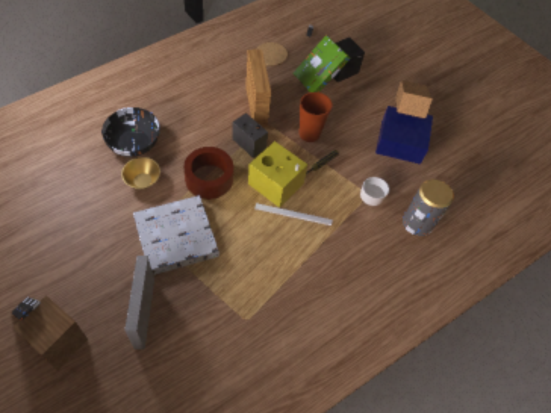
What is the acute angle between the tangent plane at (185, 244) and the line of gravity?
roughly 90°
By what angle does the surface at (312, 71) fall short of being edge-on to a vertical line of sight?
roughly 46°
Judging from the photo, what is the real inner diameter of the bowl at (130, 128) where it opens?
roughly 5.1 inches
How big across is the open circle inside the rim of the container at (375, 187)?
roughly 2.1 inches
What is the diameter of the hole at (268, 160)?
roughly 1.1 inches
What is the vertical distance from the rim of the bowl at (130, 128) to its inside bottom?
roughly 1.8 inches
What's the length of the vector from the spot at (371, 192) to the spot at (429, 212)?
roughly 6.1 inches
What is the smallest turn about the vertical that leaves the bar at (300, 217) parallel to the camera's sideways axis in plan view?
roughly 11°
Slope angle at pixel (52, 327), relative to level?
roughly 0°
